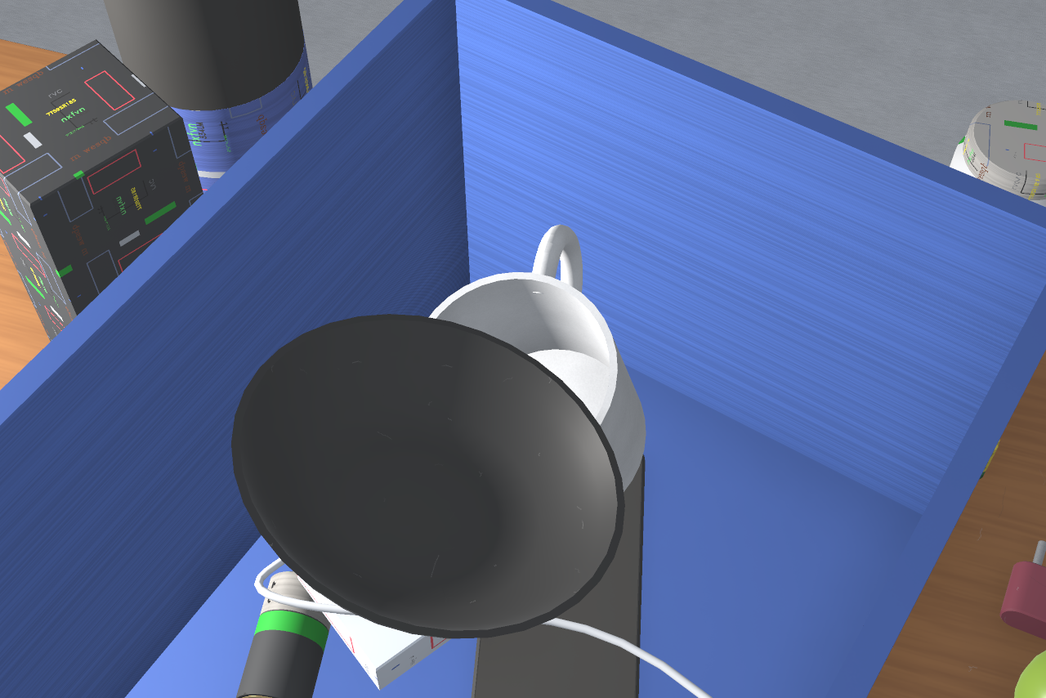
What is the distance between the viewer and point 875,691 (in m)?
0.65

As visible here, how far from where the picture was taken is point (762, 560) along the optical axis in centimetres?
68.7

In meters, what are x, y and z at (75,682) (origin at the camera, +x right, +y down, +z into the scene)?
(-0.192, 0.143, 0.600)

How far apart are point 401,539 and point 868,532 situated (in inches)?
11.34

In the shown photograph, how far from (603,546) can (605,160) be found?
21.3 cm

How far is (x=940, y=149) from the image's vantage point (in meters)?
1.95

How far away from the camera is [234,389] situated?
0.61m

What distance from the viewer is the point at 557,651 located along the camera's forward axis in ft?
2.13

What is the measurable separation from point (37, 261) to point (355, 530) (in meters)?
0.23

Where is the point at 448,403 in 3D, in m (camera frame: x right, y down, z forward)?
(-0.029, 0.021, 0.551)

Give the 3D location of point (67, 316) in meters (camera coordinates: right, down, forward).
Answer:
(-0.212, -0.015, 0.649)

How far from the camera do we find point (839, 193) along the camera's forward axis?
574mm

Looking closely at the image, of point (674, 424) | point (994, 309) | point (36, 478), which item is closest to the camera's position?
point (36, 478)

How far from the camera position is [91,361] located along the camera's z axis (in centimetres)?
50.6

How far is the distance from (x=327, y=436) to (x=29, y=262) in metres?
0.21

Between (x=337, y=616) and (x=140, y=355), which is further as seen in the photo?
(x=337, y=616)

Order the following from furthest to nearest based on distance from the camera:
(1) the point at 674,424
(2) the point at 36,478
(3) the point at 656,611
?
(1) the point at 674,424 → (3) the point at 656,611 → (2) the point at 36,478

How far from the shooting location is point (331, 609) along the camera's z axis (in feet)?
1.99

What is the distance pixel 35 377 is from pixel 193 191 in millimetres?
167

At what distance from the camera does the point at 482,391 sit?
55.2 centimetres

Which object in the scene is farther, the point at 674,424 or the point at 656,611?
the point at 674,424

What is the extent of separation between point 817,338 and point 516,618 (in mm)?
243

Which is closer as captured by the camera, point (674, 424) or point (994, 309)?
point (994, 309)
